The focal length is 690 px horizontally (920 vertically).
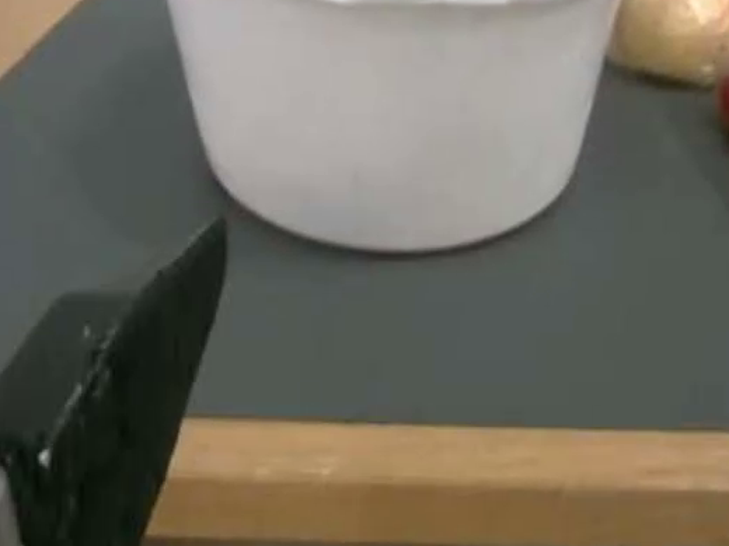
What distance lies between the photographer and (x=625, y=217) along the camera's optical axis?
31.6cm

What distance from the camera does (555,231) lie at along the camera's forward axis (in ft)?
1.015

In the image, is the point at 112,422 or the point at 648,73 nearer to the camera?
the point at 112,422

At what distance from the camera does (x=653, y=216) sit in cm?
31.8

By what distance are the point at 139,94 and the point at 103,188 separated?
0.085 metres

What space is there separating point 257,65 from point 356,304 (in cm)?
7.9

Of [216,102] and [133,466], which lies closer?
[133,466]

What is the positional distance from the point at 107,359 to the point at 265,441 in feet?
0.473

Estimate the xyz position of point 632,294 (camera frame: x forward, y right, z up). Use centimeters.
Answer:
(27.9, 11.4, -0.7)

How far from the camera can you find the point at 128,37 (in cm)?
46.6

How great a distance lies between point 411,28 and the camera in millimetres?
239

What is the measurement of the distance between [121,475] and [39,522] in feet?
0.051

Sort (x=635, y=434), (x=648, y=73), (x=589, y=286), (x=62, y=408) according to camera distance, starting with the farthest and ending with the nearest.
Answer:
(x=648, y=73), (x=589, y=286), (x=635, y=434), (x=62, y=408)

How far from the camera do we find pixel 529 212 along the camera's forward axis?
0.987 feet

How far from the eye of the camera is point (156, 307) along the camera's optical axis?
102 mm

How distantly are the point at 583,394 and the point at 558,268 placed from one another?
6.2 centimetres

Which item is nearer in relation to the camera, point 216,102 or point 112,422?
point 112,422

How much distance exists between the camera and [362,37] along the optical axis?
243 millimetres

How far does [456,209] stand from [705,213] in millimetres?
136

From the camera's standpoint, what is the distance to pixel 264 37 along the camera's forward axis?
25.3cm

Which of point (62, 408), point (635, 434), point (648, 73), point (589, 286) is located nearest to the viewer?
point (62, 408)

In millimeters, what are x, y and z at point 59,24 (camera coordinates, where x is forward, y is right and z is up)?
(486, -207, 128)

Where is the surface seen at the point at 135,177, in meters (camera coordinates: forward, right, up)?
(0.344, -0.110, 0.035)
